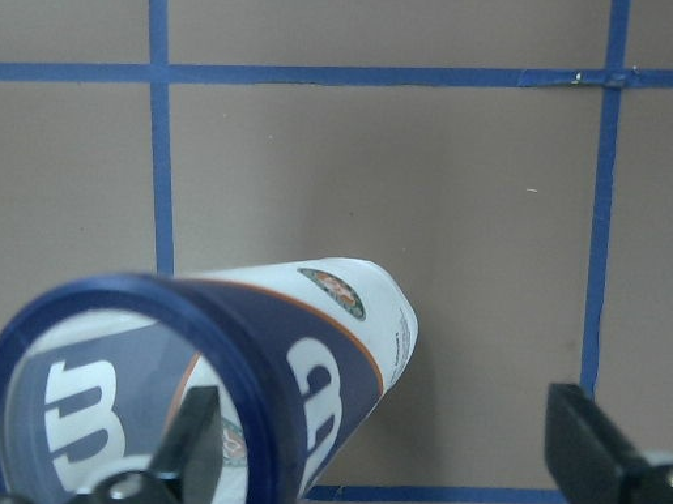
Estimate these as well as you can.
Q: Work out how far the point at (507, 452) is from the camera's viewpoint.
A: Approximately 0.34 metres
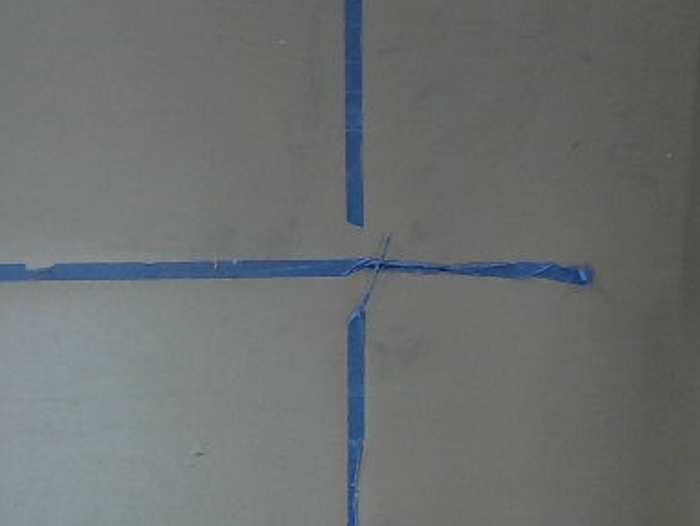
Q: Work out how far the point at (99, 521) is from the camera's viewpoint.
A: Approximately 0.50 metres
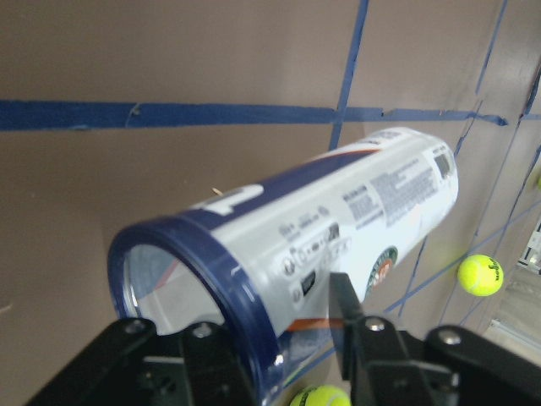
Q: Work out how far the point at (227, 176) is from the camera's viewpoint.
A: Approximately 0.24 metres
